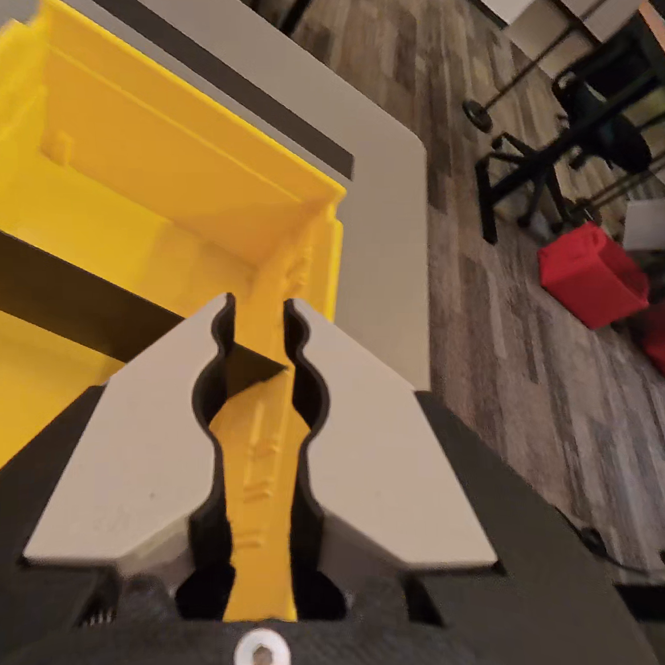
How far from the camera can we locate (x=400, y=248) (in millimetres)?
545

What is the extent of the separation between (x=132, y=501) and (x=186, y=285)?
286mm

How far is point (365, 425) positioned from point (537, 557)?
0.106 feet

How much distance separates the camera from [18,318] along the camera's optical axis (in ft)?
0.812

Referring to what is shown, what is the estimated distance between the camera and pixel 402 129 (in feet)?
2.245

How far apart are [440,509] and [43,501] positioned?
6.1 centimetres

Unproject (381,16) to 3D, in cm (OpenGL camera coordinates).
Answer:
(26.0, 188.5, -288.4)

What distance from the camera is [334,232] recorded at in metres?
0.309

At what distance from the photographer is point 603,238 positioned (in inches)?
94.85

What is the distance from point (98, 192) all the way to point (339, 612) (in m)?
0.320

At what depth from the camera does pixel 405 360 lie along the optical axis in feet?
1.514

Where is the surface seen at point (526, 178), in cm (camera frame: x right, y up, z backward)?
(89.2, 72.6, -238.9)

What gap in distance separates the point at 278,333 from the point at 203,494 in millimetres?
220

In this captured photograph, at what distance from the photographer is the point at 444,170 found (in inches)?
97.05

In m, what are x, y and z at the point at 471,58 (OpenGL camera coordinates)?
(0.954, 1.960, -3.570)

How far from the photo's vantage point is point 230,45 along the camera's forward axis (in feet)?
1.694

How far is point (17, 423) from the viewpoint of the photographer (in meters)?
0.225
